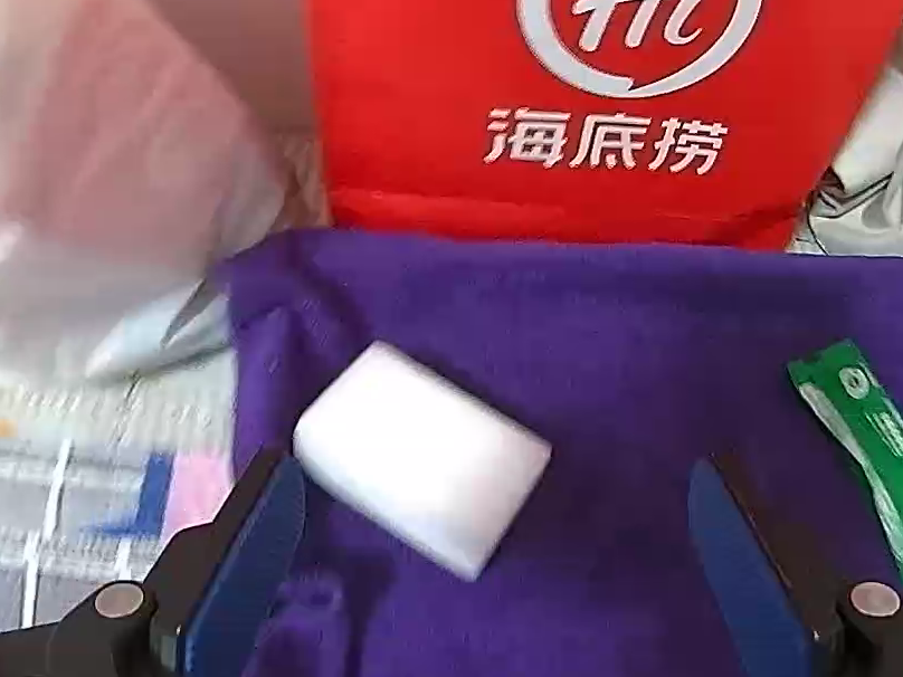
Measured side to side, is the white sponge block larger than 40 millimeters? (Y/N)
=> Y
